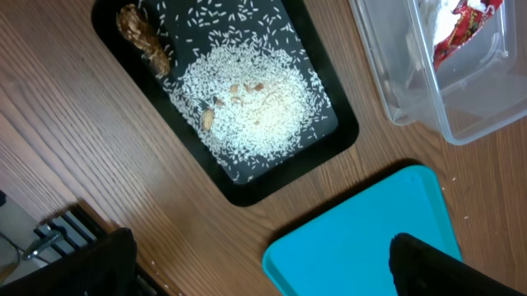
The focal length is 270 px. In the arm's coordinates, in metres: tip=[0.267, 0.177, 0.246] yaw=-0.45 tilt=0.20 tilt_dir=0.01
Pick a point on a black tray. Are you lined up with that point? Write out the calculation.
Black tray: pixel (245, 194)
Where the gripper would land: (227, 104)
Gap right in the image: about 0.018 m
Gap up in the image: about -0.123 m
Image right, in the arm's axes = (cos(yaw), sin(yaw)) = (cos(-0.45), sin(-0.45)) = (0.900, -0.435)
Image up, in the arm's axes = (-sin(yaw), cos(yaw)) = (0.435, 0.900)
Move = gap right * image right + gap up * image up = 0.018 * (0.900, -0.435) + (-0.123) * (0.435, 0.900) = (-0.037, -0.119) m
Goal = tip + move = (0.267, 0.177) + (-0.037, -0.119) = (0.230, 0.058) m
Distance to move = sqrt((-0.037)^2 + (-0.119)^2) = 0.125 m
Lined up (within 0.02 m)? 0.125 >= 0.02, so no
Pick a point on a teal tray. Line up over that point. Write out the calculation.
Teal tray: pixel (326, 260)
Where the gripper would land: (227, 104)
Gap right in the image: about 0.155 m
Gap up in the image: about -0.272 m
Image right, in the arm's axes = (cos(yaw), sin(yaw)) = (cos(-0.45), sin(-0.45)) = (0.900, -0.435)
Image up, in the arm's axes = (-sin(yaw), cos(yaw)) = (0.435, 0.900)
Move = gap right * image right + gap up * image up = 0.155 * (0.900, -0.435) + (-0.272) * (0.435, 0.900) = (0.021, -0.312) m
Goal = tip + move = (0.267, 0.177) + (0.021, -0.312) = (0.288, -0.135) m
Distance to move = sqrt(0.021^2 + (-0.312)^2) = 0.313 m
Lined up before moving (within 0.02 m)? 0.313 >= 0.02, so no
